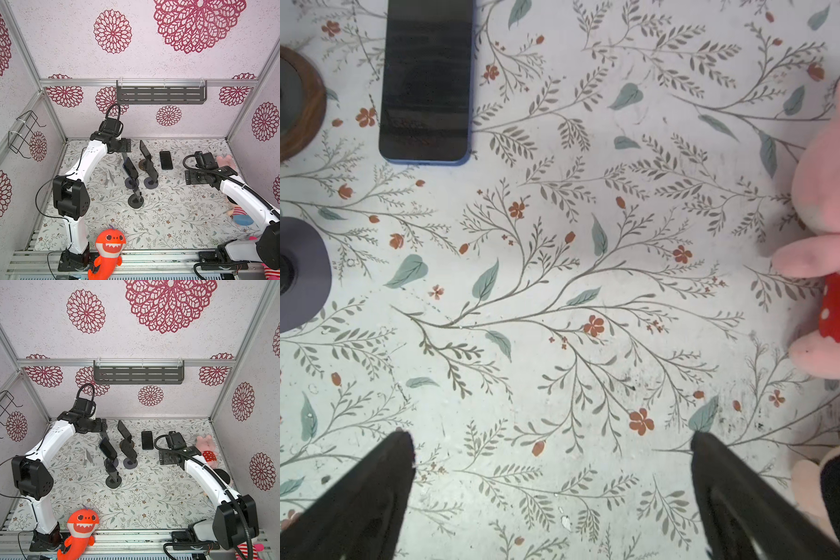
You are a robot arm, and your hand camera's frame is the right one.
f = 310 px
### Is the flat phone at pixel column 427, row 78 on the gripper's right or left side? Tell me briefly.
Going by the photo, left.

### Would the flat phone at pixel column 427, row 78 remain out ahead of the end effector after it moves 30 centimeters forward? Answer yes or no.
No

### To aim at the flat phone at pixel column 427, row 78, must I shift up or down in what my camera sees? Tell me briefly.
Shift up, then it points at the flat phone at pixel column 427, row 78.

